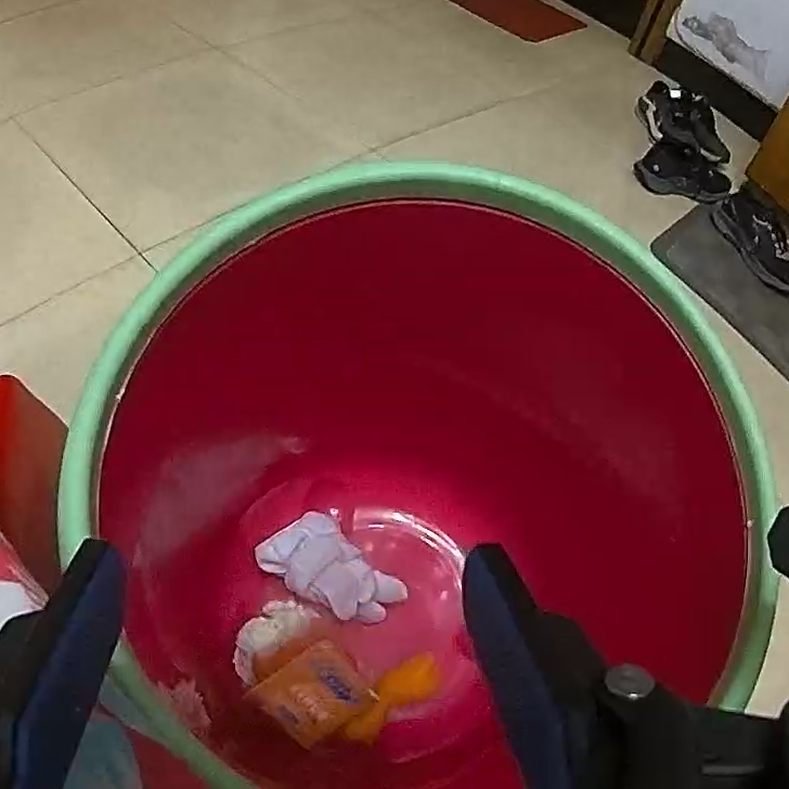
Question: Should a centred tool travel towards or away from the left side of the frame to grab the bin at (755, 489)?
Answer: away from

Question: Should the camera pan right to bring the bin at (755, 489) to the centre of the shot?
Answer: yes

